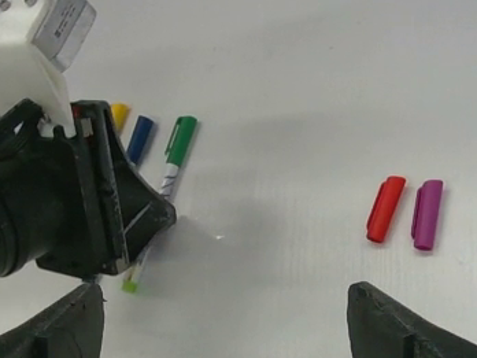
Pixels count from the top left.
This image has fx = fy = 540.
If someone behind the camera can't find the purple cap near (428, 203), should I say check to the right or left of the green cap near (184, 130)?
right
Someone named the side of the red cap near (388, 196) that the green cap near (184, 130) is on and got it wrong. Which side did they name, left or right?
right
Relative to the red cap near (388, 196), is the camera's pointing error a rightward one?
no
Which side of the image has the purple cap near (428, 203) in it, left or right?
right
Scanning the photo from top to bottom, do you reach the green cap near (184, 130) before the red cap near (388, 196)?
yes
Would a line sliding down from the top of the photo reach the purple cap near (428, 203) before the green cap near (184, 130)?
no
